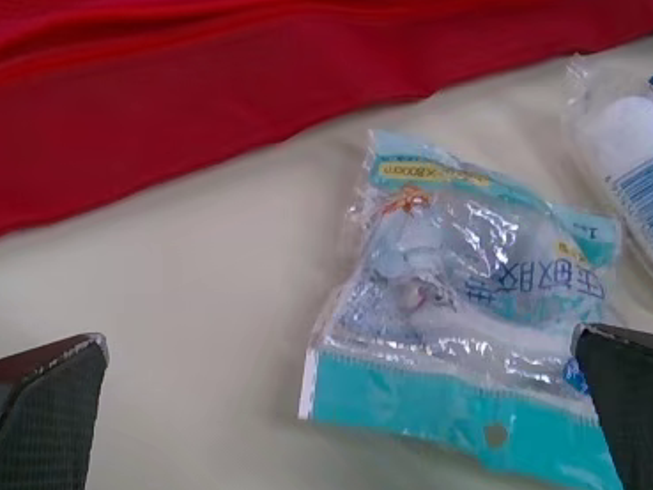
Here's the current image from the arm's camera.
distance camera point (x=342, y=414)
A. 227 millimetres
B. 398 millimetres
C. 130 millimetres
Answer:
C.
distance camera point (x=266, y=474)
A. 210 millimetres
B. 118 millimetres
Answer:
B.
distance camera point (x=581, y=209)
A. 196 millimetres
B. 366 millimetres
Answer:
A.
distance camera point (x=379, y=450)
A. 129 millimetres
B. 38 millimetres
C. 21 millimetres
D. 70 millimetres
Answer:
A.
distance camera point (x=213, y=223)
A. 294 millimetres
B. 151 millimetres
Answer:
B.
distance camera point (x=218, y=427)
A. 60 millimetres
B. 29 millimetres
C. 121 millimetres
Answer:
C.
